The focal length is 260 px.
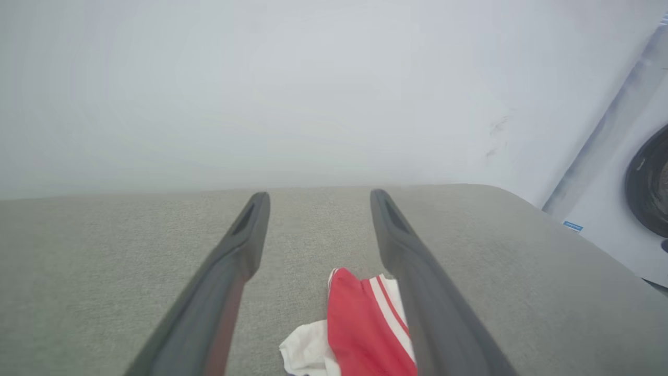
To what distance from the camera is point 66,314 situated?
0.211 m

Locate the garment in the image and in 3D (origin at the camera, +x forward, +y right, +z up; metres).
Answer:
(360,329), at (0.219, 0.024, -0.129)

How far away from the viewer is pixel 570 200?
3.482 feet

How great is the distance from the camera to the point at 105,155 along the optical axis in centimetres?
47.9

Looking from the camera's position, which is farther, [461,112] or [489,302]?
[461,112]

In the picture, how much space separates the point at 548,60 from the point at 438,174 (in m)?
0.455

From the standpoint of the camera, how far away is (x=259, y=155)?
0.573m

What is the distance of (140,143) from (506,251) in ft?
2.214

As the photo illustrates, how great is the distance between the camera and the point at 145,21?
1.330 feet

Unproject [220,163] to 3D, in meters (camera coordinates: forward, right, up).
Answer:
(0.555, -0.243, 0.037)

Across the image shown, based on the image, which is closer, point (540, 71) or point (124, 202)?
point (124, 202)

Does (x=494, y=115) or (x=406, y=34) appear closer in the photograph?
(x=406, y=34)

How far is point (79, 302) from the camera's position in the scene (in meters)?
0.222

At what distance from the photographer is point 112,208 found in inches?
13.65

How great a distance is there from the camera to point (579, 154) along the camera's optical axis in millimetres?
1014

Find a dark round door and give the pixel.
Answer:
[646,182]

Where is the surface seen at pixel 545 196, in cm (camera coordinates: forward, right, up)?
(106.6, 90.9, -7.0)

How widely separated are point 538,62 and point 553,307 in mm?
707

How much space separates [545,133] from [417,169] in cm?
52.3
